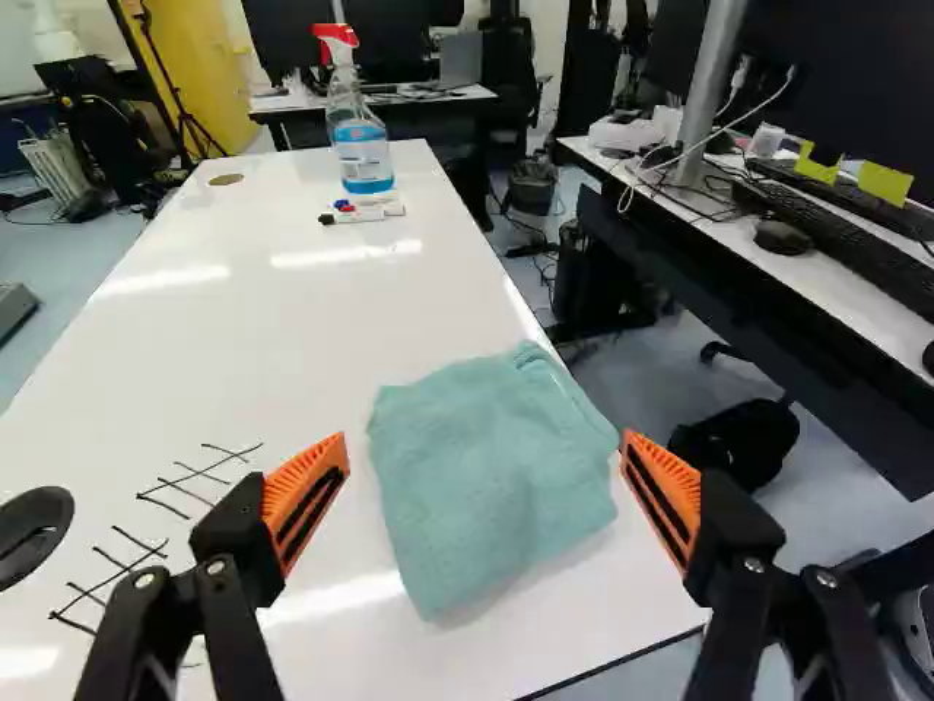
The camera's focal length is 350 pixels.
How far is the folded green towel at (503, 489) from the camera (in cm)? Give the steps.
Real size ≈ 17.1 cm
Edge pixels: (461, 362), (530, 569)
Size in pixels = √((530 − 461)² + (569 − 362)²) = 218 px
Distance from the camera = focal length × real size / size in pixels = 350 × 17.1 / 218 = 27.5 cm
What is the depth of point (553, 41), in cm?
366.4
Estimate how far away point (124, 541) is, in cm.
25.9
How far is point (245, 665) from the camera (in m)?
0.081
